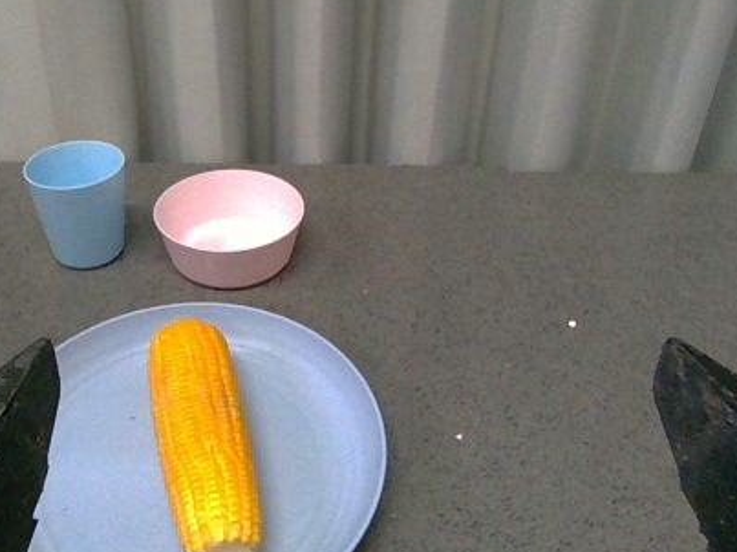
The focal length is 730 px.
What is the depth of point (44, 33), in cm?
65.8
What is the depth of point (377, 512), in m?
0.391
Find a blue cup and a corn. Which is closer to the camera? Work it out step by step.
Blue cup: at (75, 231), depth ≈ 55.6 cm
Corn: at (202, 432), depth ≈ 38.1 cm
Depths: 38.1 < 55.6
Answer: corn
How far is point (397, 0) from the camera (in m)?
0.672
